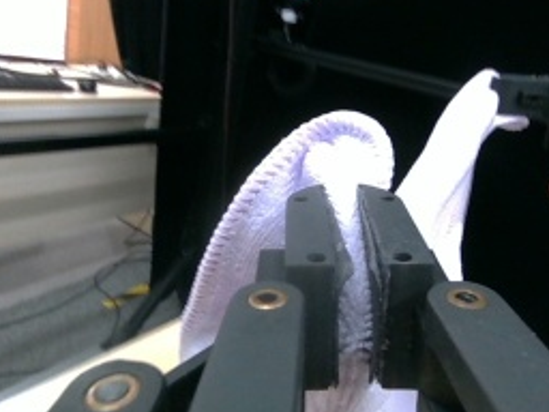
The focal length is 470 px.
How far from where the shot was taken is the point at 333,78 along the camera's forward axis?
4.350 feet

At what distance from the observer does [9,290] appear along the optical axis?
5.649 feet

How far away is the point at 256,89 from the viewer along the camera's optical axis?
1.476 meters

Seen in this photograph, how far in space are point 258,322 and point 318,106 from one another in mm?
1358

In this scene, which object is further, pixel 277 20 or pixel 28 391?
pixel 277 20

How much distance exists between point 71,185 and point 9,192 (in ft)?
0.709

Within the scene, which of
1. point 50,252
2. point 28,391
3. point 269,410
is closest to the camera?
point 269,410

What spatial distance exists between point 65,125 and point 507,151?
1.304 m

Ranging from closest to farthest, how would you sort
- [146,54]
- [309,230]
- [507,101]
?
[309,230] < [507,101] < [146,54]

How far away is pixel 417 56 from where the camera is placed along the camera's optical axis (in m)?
1.189

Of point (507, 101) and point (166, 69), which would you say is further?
point (166, 69)

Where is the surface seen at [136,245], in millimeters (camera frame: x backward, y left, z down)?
(-2183, 634, 182)

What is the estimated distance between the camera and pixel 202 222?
64.02 inches

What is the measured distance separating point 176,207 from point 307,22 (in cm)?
72.6

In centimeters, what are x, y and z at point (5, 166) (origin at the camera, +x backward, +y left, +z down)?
(-148.0, 83.6, -12.4)

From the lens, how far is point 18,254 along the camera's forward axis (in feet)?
6.320

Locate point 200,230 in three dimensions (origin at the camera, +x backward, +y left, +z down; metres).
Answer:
(-1.636, 0.255, 0.085)

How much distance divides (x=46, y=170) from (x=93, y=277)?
0.501m

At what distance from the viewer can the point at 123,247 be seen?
215.0cm

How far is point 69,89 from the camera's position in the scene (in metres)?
1.609

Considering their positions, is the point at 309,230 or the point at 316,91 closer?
the point at 309,230

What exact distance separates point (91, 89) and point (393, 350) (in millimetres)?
1773

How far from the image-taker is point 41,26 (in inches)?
70.29
